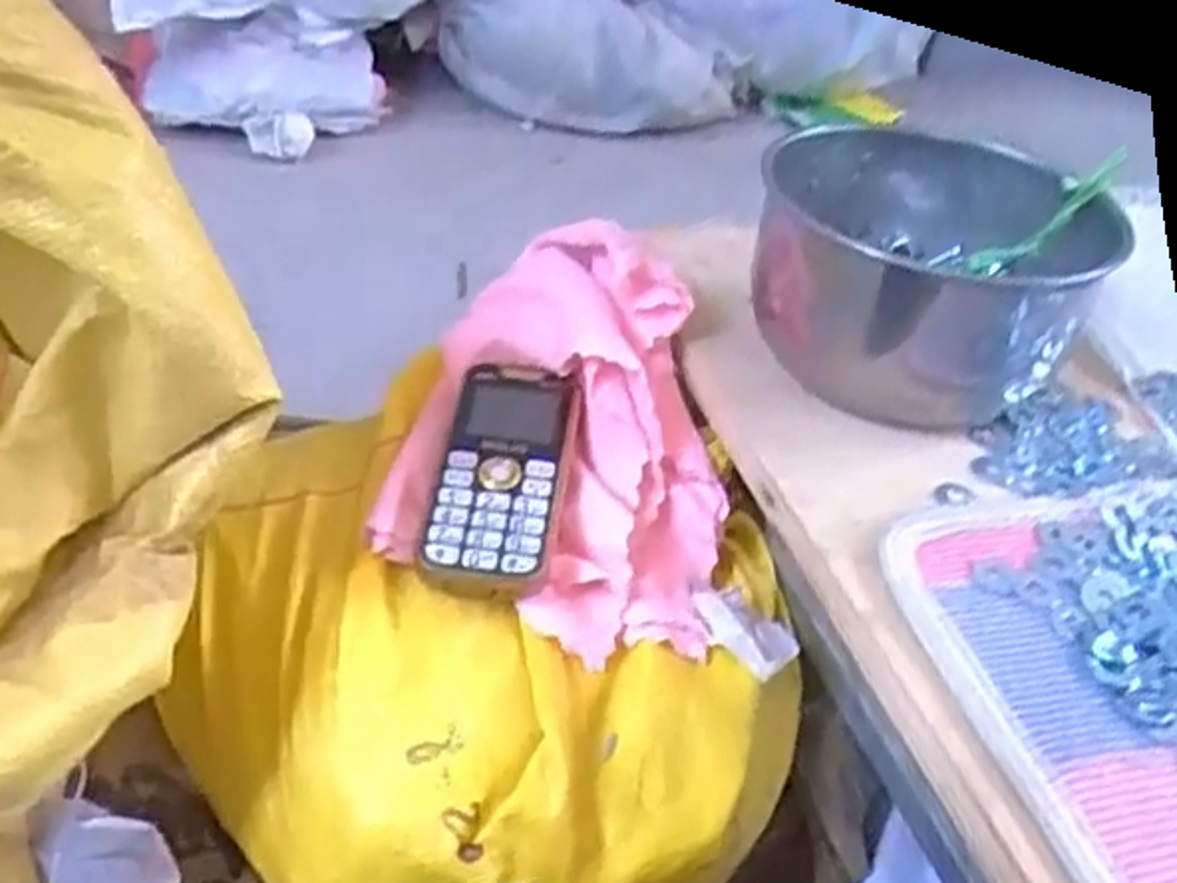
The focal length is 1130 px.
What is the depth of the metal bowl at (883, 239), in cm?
59.3
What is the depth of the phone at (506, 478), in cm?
53.6
